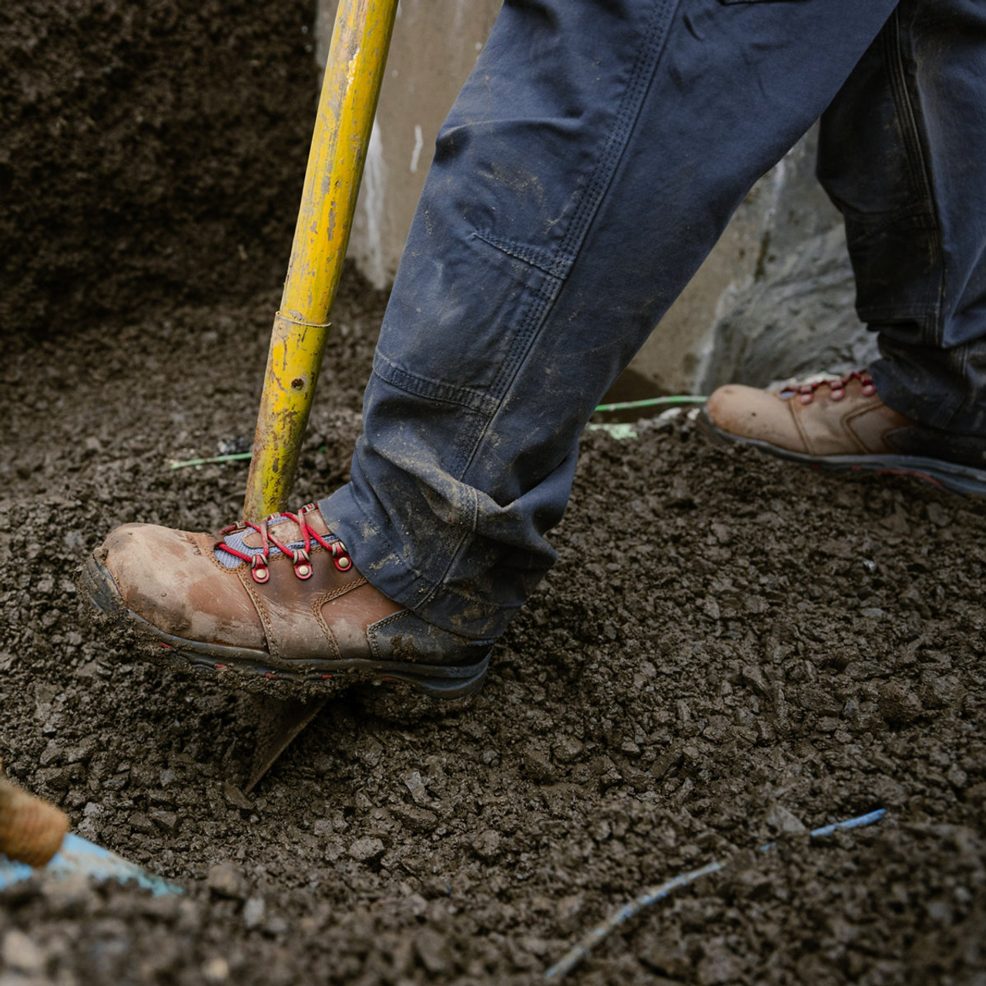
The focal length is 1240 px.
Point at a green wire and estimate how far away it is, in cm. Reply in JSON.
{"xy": [652, 402], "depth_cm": 147.1}
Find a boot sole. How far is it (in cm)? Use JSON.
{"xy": [278, 671], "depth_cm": 89.6}
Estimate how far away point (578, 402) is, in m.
0.83
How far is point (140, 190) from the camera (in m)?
1.67
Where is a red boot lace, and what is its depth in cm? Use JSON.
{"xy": [284, 548], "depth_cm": 89.7}
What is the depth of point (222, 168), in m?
1.75
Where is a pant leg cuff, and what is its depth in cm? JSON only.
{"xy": [405, 574], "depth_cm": 88.1}
